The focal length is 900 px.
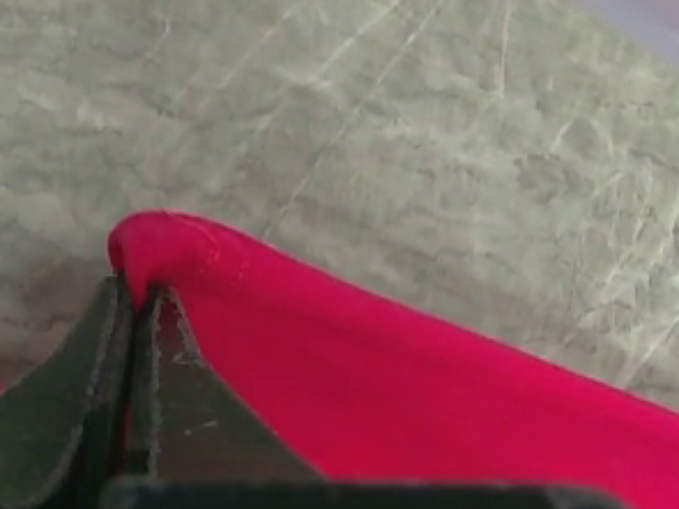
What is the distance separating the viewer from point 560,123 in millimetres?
276

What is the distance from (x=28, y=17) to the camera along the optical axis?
199 mm

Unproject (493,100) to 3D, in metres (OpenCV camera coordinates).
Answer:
(0.043, -0.044, 0.265)

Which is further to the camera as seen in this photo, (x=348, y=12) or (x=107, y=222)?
(x=348, y=12)

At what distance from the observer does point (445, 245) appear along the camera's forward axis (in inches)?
9.98

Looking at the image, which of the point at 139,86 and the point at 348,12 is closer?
the point at 139,86

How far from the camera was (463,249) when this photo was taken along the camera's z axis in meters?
0.26

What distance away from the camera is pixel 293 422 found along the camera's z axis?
0.21m

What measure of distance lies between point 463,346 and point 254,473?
198 mm

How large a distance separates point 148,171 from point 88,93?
23 millimetres

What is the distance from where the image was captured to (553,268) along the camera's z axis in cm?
27.1

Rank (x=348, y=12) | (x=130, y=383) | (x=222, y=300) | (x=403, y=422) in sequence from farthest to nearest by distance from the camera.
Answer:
(x=348, y=12), (x=403, y=422), (x=222, y=300), (x=130, y=383)

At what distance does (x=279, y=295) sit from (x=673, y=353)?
0.14m

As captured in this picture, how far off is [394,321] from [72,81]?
9.5 centimetres

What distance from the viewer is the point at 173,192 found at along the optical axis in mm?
215

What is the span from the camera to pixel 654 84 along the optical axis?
0.29 m

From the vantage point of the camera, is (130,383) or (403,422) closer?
(130,383)

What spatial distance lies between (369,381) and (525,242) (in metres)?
0.08

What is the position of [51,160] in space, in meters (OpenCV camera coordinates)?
(-0.066, -0.022, 0.200)

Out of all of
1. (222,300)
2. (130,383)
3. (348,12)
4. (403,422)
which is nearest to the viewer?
(130,383)

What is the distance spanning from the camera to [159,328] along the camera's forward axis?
11.8 cm

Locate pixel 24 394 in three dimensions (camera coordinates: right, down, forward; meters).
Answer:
(-0.033, 0.015, 0.092)
